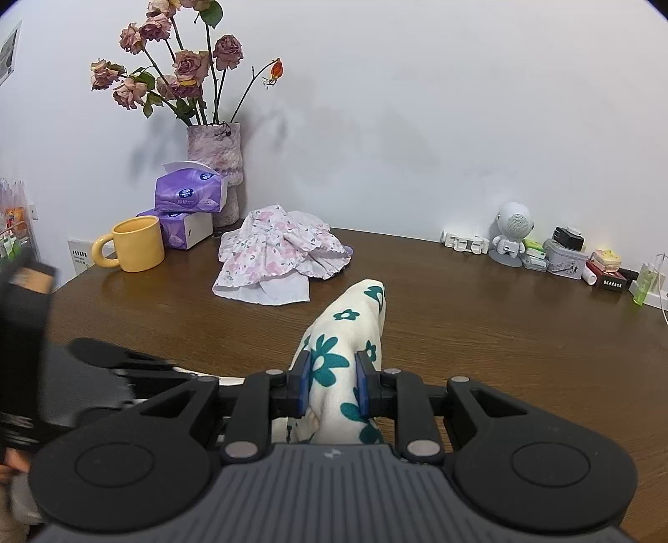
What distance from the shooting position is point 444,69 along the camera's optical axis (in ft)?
1.708

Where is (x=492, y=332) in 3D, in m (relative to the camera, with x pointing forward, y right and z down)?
(0.394, 0.222, 0.069)

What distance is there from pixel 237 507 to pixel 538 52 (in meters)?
0.828

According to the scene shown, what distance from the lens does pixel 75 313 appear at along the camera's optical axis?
361 millimetres

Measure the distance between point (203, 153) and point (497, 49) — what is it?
688 millimetres

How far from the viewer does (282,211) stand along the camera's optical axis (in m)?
0.542

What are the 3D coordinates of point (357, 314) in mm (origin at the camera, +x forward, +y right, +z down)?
(163, 12, 17)

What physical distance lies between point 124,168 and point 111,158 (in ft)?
0.253

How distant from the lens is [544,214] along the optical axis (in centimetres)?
60.8

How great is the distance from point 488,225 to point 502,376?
45.0 cm

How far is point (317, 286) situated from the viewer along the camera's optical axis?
0.478m

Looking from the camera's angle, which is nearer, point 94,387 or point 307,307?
point 94,387

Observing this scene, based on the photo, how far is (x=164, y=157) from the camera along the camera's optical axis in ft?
2.455

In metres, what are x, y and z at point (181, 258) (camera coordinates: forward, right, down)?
(0.539, -0.287, -0.047)

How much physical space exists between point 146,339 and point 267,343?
15.9cm

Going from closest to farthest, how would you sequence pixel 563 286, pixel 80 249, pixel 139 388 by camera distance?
pixel 139 388 → pixel 563 286 → pixel 80 249

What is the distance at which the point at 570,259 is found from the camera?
560 millimetres

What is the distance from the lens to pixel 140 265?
482 millimetres

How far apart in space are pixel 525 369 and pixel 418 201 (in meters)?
0.456

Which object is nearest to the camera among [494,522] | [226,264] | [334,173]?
[494,522]

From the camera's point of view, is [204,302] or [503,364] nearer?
[503,364]

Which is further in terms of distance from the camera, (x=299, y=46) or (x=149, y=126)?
(x=149, y=126)

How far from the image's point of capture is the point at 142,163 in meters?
0.772
